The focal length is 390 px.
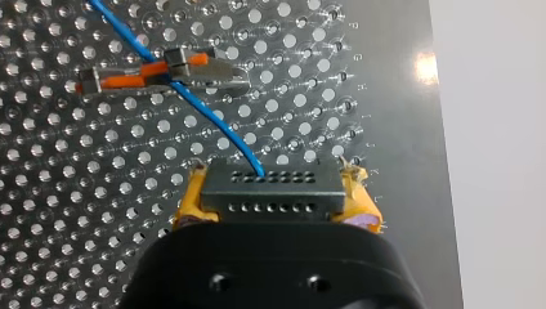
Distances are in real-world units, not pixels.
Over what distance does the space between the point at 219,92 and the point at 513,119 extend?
0.755 ft

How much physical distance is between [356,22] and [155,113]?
0.163m

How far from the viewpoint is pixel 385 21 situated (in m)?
0.281

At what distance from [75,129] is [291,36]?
0.177 m

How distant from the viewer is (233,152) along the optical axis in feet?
0.958

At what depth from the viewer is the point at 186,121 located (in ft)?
0.957

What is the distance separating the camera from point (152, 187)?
30.2cm

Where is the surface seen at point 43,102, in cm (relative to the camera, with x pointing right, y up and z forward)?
(-17.3, 4.7, 29.0)

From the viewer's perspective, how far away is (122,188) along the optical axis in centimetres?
30.3

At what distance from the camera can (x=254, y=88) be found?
29.8 centimetres

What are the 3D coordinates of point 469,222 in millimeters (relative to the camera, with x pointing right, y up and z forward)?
(160, -47, 320)

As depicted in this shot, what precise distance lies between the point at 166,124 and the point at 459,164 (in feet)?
0.759

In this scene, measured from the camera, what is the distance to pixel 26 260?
31.7 centimetres

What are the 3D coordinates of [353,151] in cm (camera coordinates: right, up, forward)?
(6.1, 1.1, 30.2)

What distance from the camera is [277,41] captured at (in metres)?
0.290

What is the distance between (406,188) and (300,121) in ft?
0.325

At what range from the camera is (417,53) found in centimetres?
28.5

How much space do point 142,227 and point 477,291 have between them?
28.4cm
